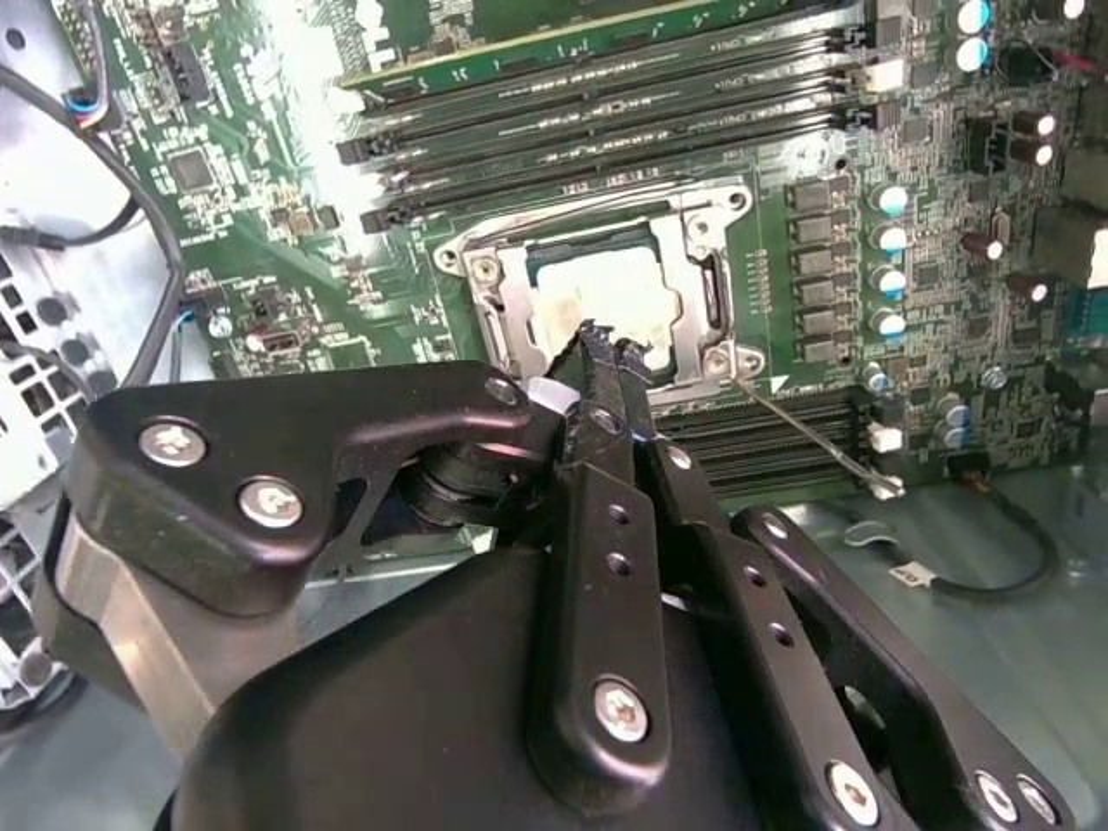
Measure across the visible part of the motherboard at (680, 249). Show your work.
Actual span ≈ 27.9 cm
Edge pixels: (186, 249), (1091, 249)
Apparent span = 1091 - 186 = 905 px
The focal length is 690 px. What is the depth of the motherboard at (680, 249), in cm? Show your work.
Depth = focal length · actual span / apparent span = 690 · 27.9 / 905 = 21.3 cm
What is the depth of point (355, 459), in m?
0.09
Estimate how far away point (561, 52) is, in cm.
18.3
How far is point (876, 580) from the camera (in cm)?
22.9
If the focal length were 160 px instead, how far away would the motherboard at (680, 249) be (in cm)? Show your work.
Depth = focal length · actual span / apparent span = 160 · 27.9 / 905 = 4.9 cm
